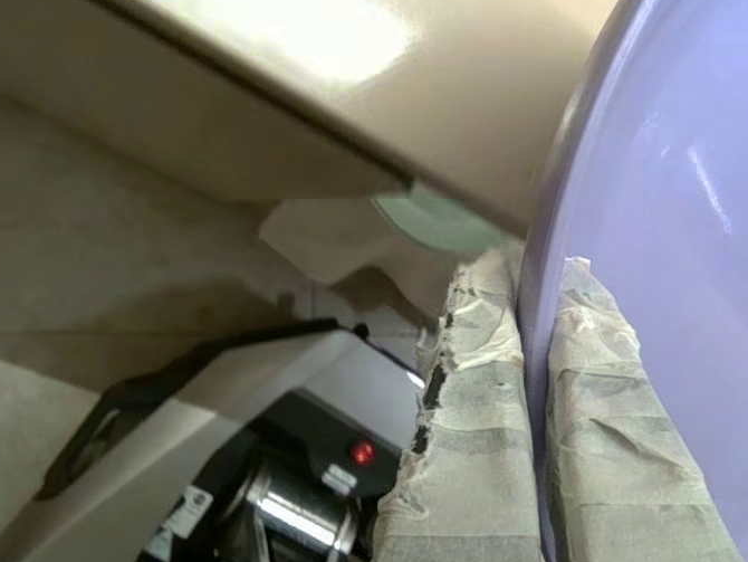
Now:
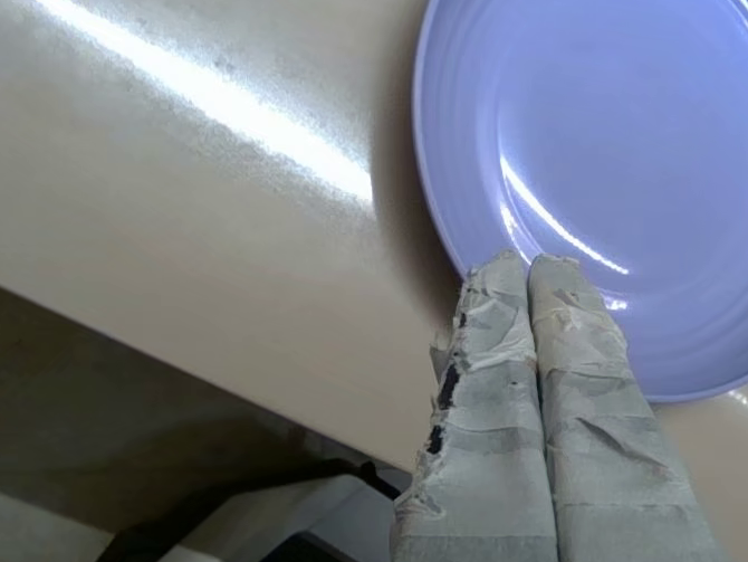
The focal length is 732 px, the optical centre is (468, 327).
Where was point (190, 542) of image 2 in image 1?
[183, 395]
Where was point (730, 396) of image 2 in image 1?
out of view
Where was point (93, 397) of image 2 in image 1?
[73, 256]
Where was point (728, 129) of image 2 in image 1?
out of view
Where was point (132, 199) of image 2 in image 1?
out of view
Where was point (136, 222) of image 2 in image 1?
out of view
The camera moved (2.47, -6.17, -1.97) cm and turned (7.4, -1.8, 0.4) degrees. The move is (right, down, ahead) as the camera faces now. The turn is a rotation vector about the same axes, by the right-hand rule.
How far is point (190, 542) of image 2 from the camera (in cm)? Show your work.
Match in image 1: (183, 395)
Lens distortion: small
Without the rotation = (183, 395) rotated by (-7.4, 1.8, -0.4) degrees = (204, 493)
Disparity in y = 493 - 542 = -49 px
Pixels from centre = 493 - 327 = 166 px
Depth = (focal length * move down - pixels from centre * move ahead) / disparity = (732 * (-6.17) - 166 * (-1.97)) / (-49) = (-4516.44 - (-327.02)) / (-49) = -4189.42 / (-49) = 85.5 cm
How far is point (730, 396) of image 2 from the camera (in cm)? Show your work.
Match in image 1: out of view, so can't triangulate
Depth by eye ≈ 30.7 cm
